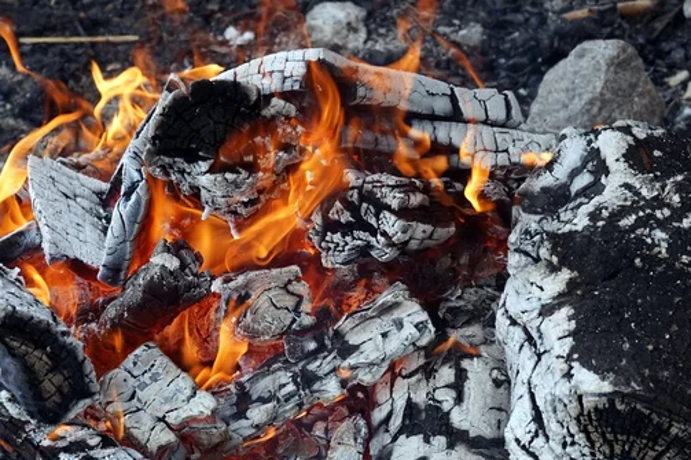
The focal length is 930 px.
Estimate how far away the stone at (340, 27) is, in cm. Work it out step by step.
Edge pixels: (305, 27), (366, 27)
True size ≈ 28.4 cm
Size in the image = 366 − 305 = 61 px
Depth = focal length × true size ÷ size in the image = 930 × 28.4 ÷ 61 = 433.0 cm
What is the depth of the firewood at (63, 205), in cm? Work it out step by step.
Edge pixels: (48, 158), (48, 262)
True size ≈ 30.7 cm
Size in the image = 262 − 158 = 104 px
Depth = focal length × true size ÷ size in the image = 930 × 30.7 ÷ 104 = 274.5 cm
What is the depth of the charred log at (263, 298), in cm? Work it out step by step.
Edge pixels: (221, 312), (311, 296)
True size ≈ 25.8 cm
Size in the image = √((311 − 221)² + (312 − 296)²) = 91 px
Depth = focal length × true size ÷ size in the image = 930 × 25.8 ÷ 91 = 263.7 cm
